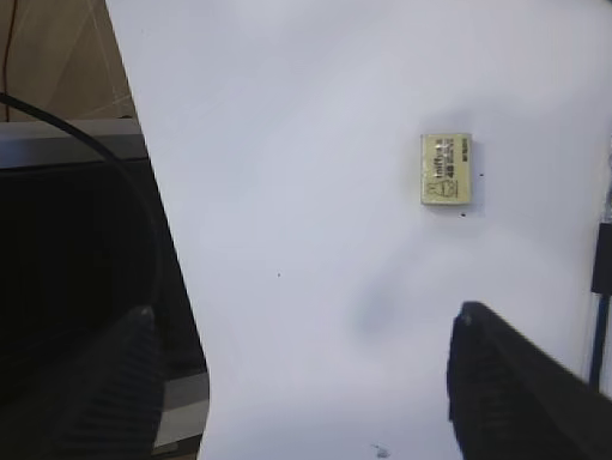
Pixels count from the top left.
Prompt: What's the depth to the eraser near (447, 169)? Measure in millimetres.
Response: approx. 261 mm

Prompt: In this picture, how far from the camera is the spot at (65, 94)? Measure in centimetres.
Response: approx. 122.8 cm

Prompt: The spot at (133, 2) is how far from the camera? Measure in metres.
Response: approx. 0.321 m

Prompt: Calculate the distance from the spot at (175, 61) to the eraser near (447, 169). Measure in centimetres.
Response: approx. 15.7 cm

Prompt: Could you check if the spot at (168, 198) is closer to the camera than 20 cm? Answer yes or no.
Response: no

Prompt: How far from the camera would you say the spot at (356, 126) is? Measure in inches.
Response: approx. 11.2 in

